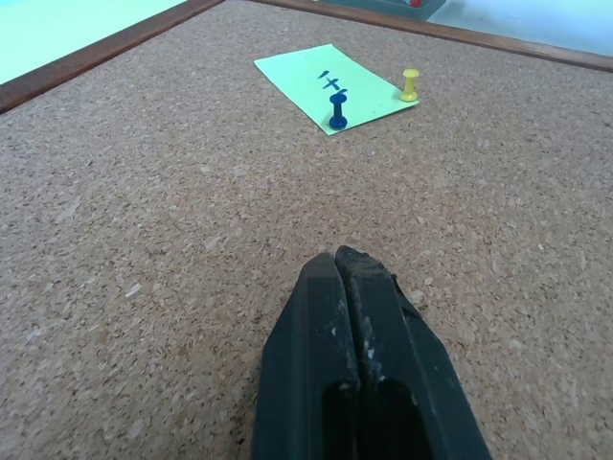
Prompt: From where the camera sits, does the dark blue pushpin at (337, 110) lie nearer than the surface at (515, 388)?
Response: No

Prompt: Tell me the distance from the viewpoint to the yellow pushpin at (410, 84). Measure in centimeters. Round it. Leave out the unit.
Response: 17

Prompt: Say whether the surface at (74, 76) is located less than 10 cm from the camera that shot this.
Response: No

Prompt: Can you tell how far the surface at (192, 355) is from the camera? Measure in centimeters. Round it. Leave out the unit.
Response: 9

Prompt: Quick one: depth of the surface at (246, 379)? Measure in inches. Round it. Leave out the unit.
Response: 3

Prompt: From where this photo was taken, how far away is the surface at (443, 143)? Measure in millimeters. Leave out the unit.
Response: 154

